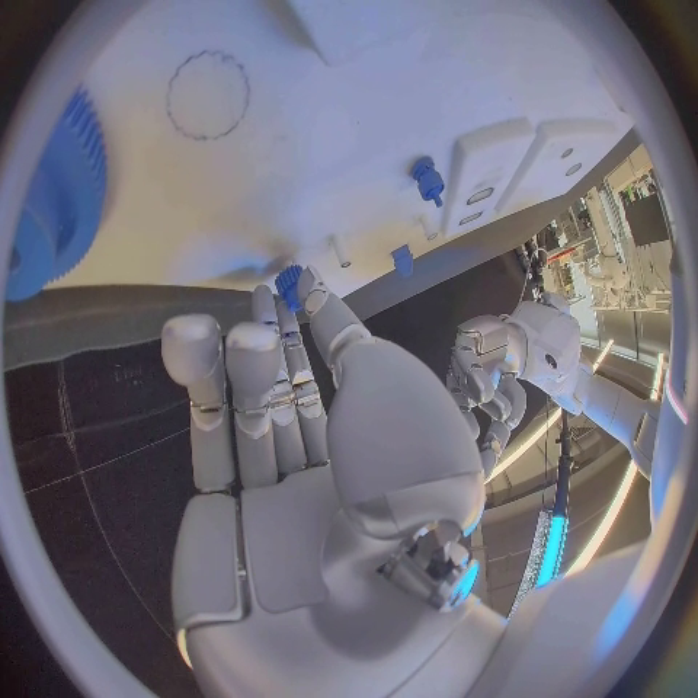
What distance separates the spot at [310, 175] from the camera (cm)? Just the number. 8
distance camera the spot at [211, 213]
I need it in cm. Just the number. 7
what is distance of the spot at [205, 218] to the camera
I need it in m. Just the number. 0.07
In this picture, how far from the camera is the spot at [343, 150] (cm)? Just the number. 7
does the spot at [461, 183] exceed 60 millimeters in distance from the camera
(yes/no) yes
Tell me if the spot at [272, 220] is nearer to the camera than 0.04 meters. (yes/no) no
